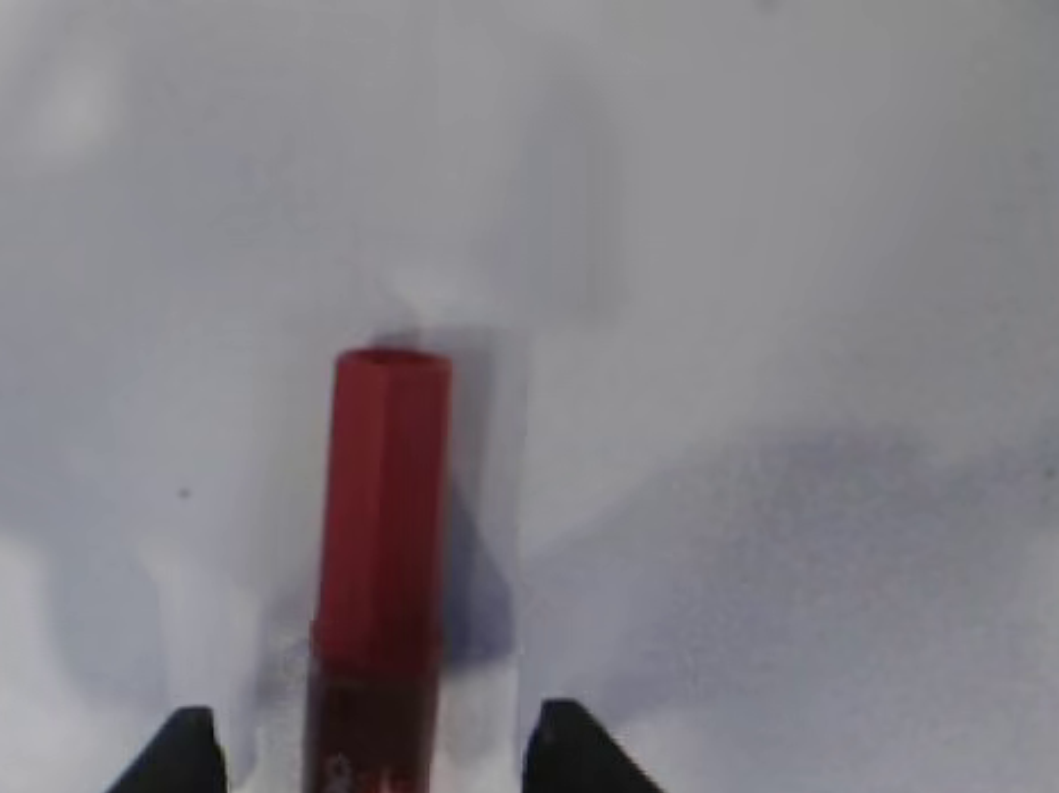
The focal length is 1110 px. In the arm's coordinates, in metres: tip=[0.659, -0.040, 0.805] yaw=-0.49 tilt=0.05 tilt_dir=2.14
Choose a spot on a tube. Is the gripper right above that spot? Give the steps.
Tube: at (376, 753)
Going straight down, the gripper lands at: (369, 736)
Offset right in the image ≈ 0.000 m
Offset up in the image ≈ 0.002 m
Image right, in the arm's axes = (cos(yaw), sin(yaw)) = (cos(-0.49), sin(-0.49)) = (0.882, -0.471)
Image up, in the arm's axes = (-sin(yaw), cos(yaw)) = (0.471, 0.882)
Move = offset right · image right + offset up · image up = 0.000 · (0.882, -0.471) + 0.002 · (0.471, 0.882) = (0.001, 0.002) m
Goal = tip + move = (0.659, -0.040) + (0.001, 0.002) = (0.660, -0.038) m
Distance to move = √(0.001² + 0.002²) = 0.002 m
Lined up (within 0.02 m)? 0.002 < 0.02, so yes
